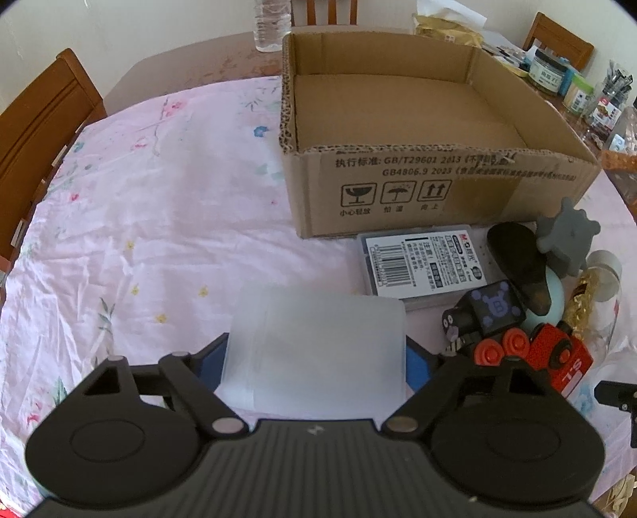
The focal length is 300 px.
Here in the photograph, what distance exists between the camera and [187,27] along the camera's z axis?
0.831 meters

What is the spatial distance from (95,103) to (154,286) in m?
0.485

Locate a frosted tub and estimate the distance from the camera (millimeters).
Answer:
[315,343], 137 millimeters

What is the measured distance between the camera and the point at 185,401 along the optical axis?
0.067 metres

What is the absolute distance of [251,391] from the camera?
129mm

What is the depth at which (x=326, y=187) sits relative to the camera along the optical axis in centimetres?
15.6

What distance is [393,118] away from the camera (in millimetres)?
253

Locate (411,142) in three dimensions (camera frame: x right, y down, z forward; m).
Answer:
(0.083, -0.109, 0.232)

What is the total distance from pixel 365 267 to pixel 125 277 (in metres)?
0.173

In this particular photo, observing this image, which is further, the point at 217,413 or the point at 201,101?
the point at 201,101

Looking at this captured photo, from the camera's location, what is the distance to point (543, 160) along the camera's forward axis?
14.0 centimetres

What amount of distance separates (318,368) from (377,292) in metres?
0.063

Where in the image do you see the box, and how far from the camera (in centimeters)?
(438, 191), 16.7 centimeters

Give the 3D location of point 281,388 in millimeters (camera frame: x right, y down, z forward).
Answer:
(-16, 56, 129)

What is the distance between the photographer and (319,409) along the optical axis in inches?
4.94

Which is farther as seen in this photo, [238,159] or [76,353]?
[238,159]

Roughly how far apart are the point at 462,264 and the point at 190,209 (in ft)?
0.670

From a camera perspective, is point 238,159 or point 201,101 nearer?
point 238,159

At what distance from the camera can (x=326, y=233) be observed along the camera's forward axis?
0.641ft
